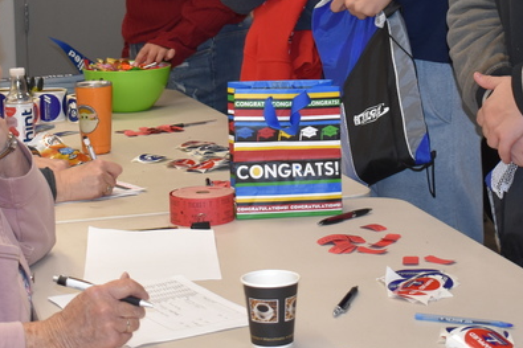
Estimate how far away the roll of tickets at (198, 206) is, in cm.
259.8
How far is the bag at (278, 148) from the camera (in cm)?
263.0
